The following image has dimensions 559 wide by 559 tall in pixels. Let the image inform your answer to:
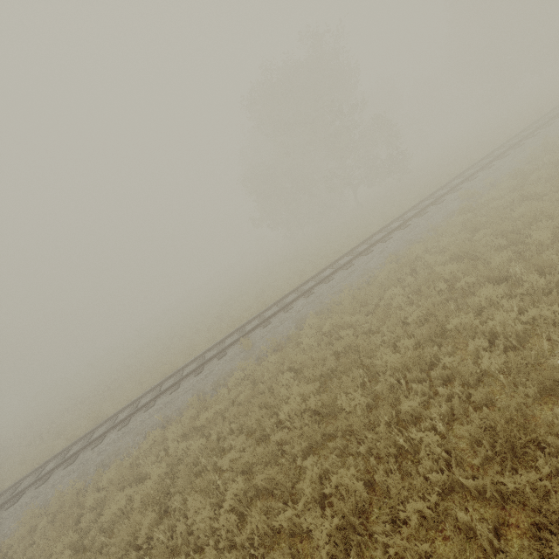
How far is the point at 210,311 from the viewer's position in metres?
27.5

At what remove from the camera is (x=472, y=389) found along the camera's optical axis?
15.6ft

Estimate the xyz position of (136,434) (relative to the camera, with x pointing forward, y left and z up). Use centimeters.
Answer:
(1077, 550, -597)

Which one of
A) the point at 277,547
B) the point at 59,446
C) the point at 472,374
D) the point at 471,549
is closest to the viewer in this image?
the point at 471,549

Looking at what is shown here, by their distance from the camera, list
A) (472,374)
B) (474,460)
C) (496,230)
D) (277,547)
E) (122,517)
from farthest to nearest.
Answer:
(496,230), (122,517), (472,374), (277,547), (474,460)

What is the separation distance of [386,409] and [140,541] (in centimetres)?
585

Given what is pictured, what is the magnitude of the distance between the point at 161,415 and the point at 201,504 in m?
5.67

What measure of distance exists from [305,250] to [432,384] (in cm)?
2172

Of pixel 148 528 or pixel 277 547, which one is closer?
pixel 277 547

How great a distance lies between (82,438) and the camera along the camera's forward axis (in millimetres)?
13234

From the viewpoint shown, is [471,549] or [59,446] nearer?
[471,549]

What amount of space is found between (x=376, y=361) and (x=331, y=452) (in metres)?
2.15

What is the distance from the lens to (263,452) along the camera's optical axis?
6145mm

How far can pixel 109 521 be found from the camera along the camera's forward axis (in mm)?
7035

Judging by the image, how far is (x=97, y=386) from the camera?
26.8 meters

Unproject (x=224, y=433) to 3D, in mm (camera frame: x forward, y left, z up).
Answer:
(8008, 1589, -4417)

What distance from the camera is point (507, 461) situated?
3.83 metres

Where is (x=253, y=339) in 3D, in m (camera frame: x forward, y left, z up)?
(12.40, 1.14, -2.65)

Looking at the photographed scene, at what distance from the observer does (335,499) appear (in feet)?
13.6

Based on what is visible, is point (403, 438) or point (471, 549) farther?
point (403, 438)

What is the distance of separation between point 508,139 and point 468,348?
1902 cm
